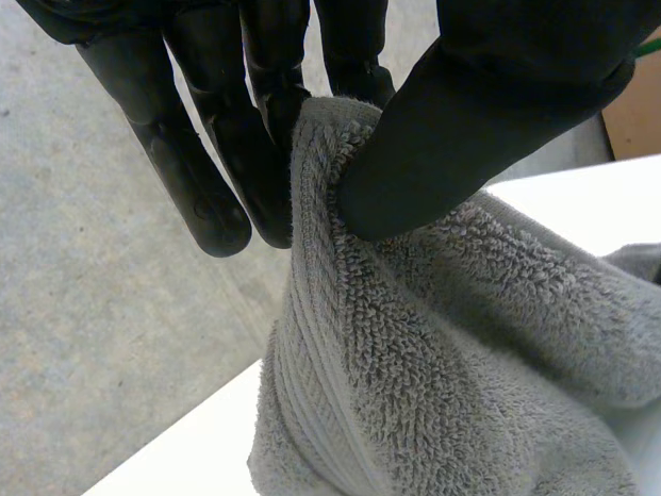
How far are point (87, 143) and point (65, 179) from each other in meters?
0.060

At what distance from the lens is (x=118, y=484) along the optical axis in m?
0.565

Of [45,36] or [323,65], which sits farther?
[323,65]

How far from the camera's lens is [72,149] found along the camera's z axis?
58.2 centimetres

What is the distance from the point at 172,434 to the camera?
2.020 feet

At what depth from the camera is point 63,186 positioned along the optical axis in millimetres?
575

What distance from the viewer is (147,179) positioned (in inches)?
24.81

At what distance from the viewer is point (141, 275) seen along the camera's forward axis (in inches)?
24.59

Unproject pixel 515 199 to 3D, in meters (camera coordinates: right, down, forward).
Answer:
(0.365, -0.095, 0.817)

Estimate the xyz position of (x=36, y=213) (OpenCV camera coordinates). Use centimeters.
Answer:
(-39.4, -4.6, 56.0)

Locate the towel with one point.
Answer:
(440, 354)

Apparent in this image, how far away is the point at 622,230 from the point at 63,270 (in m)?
0.753

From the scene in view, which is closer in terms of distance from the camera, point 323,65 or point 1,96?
point 1,96

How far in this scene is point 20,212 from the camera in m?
0.551

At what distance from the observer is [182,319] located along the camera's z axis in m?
0.654

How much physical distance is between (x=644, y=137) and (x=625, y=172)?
0.672m

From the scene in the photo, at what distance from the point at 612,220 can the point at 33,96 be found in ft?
2.632
